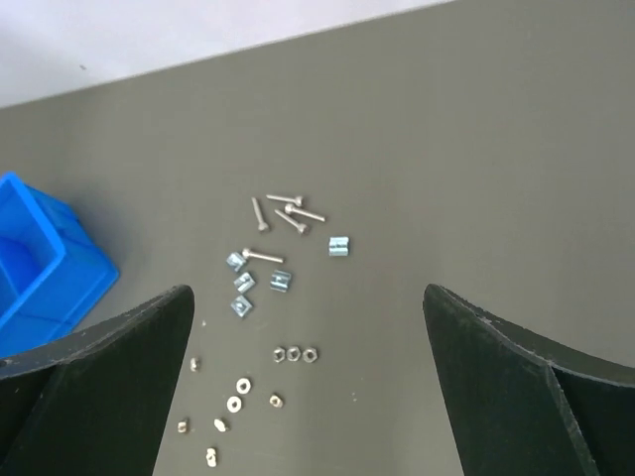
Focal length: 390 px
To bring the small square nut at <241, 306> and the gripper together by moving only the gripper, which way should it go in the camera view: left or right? left
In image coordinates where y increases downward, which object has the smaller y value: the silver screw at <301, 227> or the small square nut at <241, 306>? the silver screw
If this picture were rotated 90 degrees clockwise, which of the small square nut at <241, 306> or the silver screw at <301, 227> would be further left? the small square nut
